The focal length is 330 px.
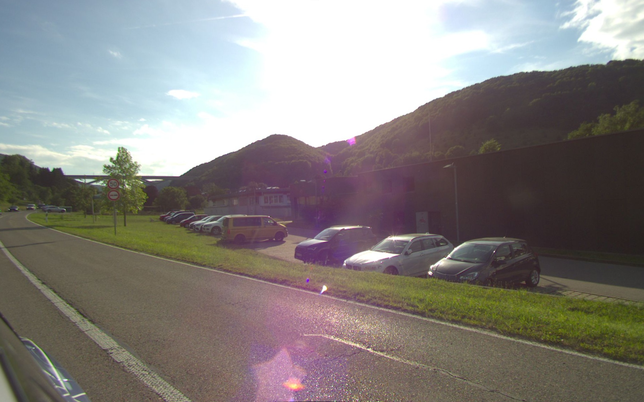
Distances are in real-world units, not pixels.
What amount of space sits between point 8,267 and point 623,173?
76.8ft

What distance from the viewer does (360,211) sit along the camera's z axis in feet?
106

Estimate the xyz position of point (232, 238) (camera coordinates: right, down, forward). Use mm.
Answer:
(-5773, 2556, 22828)

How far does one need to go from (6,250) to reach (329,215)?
24.6 m

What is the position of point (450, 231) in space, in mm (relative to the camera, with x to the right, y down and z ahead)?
(9451, 2205, 23750)

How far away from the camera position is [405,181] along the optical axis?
2751 cm

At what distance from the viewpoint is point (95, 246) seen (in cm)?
1332

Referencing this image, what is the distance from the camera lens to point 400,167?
27.6m

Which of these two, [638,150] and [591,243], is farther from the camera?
[591,243]

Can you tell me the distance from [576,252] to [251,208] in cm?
5422

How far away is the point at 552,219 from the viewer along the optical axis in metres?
18.2

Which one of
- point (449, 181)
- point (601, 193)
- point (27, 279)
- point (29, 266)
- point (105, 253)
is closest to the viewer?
point (27, 279)

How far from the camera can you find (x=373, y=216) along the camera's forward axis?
2783 cm

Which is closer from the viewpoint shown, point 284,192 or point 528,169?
point 528,169

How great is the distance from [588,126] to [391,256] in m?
63.5

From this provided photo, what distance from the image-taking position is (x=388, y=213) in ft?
94.7

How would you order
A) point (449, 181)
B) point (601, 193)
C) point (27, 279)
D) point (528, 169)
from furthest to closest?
point (449, 181) > point (528, 169) > point (601, 193) > point (27, 279)

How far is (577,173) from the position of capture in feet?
56.3

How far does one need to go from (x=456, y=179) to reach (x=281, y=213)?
3560 cm

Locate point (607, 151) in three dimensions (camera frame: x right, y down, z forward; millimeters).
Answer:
(13998, -2274, 16104)

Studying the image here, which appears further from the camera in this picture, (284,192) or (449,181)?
(284,192)

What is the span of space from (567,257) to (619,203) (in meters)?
3.89

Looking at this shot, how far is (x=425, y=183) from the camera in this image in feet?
83.4
